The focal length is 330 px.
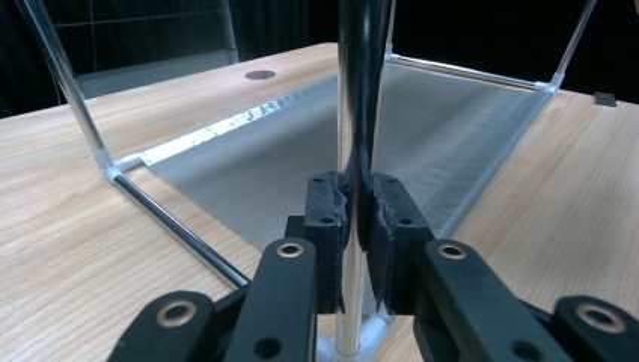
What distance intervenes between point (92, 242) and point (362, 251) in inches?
8.36

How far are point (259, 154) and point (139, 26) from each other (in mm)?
1675

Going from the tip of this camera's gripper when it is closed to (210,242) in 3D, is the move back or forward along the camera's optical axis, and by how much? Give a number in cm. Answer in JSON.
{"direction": "forward", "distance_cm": 10.9}

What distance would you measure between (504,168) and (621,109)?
24.5 centimetres

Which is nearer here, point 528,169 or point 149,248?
point 149,248

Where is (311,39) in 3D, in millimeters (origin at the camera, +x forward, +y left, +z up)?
(1448, 39, 629)

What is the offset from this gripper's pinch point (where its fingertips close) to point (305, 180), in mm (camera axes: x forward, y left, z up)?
(169, 22, 9)

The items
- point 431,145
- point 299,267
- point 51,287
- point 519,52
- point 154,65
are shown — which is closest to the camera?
point 299,267

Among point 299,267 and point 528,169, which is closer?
point 299,267

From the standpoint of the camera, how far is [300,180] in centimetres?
28.3

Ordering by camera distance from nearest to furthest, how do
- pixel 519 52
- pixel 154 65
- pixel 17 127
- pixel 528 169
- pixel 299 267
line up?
pixel 299 267 → pixel 528 169 → pixel 17 127 → pixel 519 52 → pixel 154 65

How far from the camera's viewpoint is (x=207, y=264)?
8.12 inches

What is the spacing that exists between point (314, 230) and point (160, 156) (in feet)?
0.943

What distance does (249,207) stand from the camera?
25.3 cm

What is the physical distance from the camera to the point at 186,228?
0.232 m

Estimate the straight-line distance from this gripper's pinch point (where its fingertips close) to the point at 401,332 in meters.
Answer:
0.095

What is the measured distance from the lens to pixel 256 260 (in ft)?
0.686

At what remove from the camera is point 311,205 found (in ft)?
0.285

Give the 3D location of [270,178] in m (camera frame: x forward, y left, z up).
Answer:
(0.285, 0.043, 0.003)

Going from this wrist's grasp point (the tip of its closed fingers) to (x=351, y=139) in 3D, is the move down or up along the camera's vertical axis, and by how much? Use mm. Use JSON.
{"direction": "up", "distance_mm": 18}

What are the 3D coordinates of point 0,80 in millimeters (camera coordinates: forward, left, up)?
(1337, 1310, 414)

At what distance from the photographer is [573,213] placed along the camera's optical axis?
243 millimetres

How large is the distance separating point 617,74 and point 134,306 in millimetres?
1013

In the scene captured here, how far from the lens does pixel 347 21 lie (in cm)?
7.0

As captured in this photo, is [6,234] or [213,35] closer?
[6,234]

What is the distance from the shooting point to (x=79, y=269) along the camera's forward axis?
20.5 cm

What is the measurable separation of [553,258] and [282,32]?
235.8cm
